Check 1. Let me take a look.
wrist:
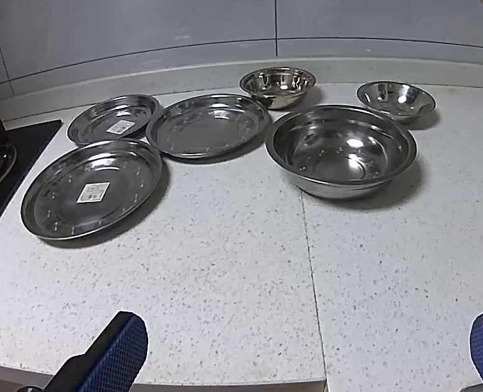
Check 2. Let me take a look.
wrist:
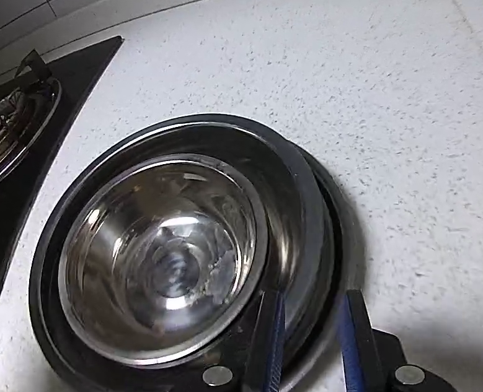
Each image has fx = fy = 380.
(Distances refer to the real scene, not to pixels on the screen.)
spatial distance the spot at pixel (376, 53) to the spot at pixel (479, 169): 15.8 centimetres.
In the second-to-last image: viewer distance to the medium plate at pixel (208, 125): 60.9 centimetres.
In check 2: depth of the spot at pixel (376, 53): 32.5 centimetres.
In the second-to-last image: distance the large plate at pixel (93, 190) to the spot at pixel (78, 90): 33.2 centimetres.
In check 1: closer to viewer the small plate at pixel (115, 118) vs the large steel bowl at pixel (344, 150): The large steel bowl.
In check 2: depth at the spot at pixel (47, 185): 35.9 centimetres.
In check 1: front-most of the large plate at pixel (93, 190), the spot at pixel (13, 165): The large plate at pixel (93, 190).
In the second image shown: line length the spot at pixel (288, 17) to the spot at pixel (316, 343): 36.2 centimetres.
